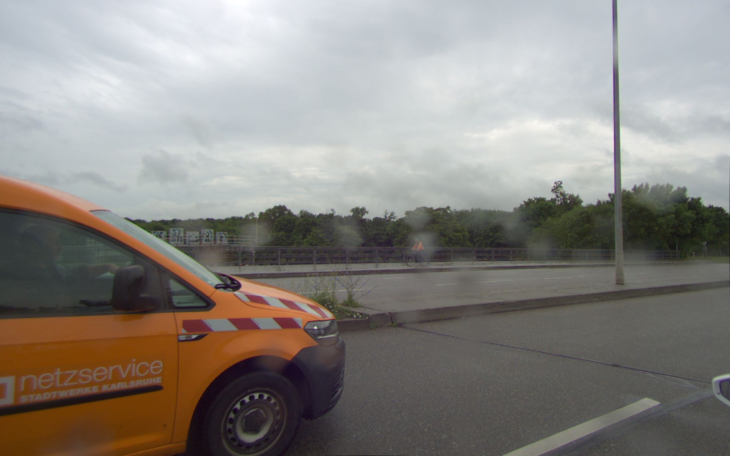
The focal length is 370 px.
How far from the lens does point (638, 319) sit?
6659mm

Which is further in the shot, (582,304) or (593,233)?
(593,233)

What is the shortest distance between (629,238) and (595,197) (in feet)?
27.4

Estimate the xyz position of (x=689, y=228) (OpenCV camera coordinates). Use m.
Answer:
(41.00, -0.30, 47.78)

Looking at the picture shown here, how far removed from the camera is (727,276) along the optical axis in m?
13.5

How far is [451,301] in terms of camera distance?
6.88 m

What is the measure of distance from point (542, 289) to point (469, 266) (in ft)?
50.4

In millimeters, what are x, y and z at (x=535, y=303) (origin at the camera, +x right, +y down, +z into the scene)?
(3516, 1464, 7872)

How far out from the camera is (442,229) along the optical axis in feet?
258

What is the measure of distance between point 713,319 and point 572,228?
46.4 meters

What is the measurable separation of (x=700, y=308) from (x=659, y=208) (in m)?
45.5

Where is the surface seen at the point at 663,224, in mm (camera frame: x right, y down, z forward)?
(33877, -671, 42942)

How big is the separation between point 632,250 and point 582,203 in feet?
39.0

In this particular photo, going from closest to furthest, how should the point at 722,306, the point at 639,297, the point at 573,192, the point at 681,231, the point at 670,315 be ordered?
the point at 670,315 < the point at 722,306 < the point at 639,297 < the point at 681,231 < the point at 573,192

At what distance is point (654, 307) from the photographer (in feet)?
25.3

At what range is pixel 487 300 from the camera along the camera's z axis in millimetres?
7341

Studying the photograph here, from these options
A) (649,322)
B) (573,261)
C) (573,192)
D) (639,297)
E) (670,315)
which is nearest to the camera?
(649,322)

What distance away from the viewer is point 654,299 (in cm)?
878

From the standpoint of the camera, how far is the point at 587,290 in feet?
29.7

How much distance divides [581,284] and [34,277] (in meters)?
10.5

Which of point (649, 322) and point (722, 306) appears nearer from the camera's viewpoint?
point (649, 322)

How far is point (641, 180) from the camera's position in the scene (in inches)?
2036

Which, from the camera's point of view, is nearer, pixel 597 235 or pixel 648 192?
pixel 597 235
